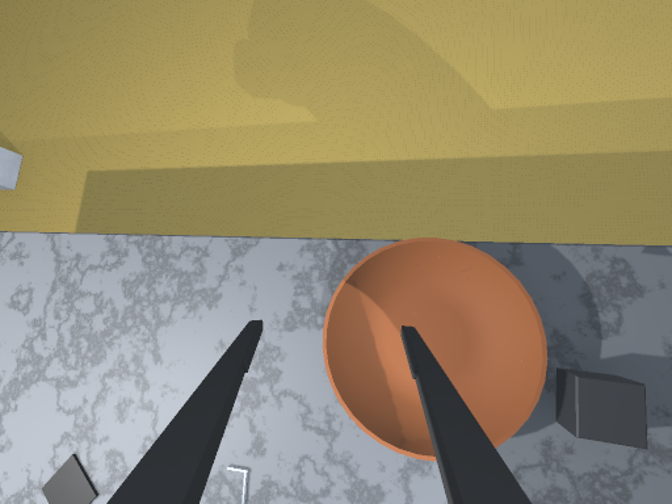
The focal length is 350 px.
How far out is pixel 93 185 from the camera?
1.292 m

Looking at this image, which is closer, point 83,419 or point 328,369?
point 328,369

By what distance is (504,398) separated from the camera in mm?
252

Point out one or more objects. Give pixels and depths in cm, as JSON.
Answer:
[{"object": "tile", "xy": [70, 484], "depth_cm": 34.5}, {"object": "block", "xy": [601, 407], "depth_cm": 22.3}, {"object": "hex key", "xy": [244, 482], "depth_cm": 30.4}, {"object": "bowl", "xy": [454, 324], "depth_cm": 28.5}]

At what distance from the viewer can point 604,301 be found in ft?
0.871

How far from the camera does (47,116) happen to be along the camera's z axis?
141.9cm

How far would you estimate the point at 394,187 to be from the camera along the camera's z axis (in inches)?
39.80

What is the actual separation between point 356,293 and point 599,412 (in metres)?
0.178

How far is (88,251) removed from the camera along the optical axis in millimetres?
396

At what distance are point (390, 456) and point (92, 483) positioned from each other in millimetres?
294

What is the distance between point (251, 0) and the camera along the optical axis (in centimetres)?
126.6

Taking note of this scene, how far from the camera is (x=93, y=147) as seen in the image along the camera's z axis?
52.21 inches

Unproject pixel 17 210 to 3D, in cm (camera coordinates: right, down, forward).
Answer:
(-123.5, -16.0, 136.5)

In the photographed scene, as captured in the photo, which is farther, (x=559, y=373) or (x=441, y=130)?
(x=441, y=130)

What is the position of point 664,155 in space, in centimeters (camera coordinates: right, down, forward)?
(80.1, -23.5, 85.8)

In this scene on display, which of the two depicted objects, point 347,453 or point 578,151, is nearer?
point 347,453

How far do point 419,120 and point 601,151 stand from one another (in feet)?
1.543

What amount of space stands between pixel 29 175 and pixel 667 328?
1868 mm
